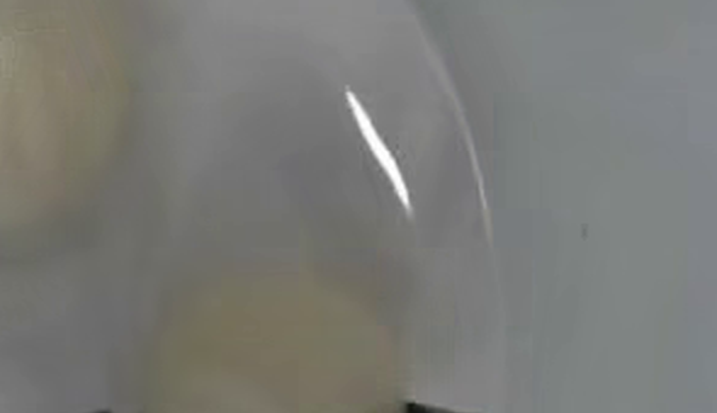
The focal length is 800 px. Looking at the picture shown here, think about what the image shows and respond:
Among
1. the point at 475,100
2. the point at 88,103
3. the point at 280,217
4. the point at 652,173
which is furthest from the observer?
the point at 652,173

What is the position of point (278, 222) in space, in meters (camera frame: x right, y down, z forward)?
(-0.025, 0.005, 0.247)

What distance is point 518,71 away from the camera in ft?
0.952

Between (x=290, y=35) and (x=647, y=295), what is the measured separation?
0.173 m

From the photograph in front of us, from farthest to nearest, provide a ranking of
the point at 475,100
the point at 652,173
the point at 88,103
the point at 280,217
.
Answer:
1. the point at 652,173
2. the point at 475,100
3. the point at 280,217
4. the point at 88,103

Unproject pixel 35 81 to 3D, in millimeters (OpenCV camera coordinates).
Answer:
(-88, -34, 208)

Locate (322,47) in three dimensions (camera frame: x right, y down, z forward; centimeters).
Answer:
(-1.1, -4.6, 23.5)

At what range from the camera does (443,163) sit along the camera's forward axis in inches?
9.75

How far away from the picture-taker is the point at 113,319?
0.237 meters

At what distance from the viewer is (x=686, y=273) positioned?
0.327m

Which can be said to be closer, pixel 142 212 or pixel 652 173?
pixel 142 212

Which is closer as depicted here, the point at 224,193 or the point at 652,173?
the point at 224,193

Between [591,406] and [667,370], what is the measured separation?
3.8cm

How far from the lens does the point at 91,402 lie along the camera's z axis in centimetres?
23.9

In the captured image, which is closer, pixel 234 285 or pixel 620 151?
pixel 234 285

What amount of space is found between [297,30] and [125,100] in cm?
5.3

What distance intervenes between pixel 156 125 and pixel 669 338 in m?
0.212

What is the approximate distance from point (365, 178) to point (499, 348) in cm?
6.8

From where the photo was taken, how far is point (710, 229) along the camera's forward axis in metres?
0.333

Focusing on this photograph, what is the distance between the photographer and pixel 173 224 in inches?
9.23

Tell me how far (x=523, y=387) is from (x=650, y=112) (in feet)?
0.370

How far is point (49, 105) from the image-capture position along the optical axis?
210 millimetres

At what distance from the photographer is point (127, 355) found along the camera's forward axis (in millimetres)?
244
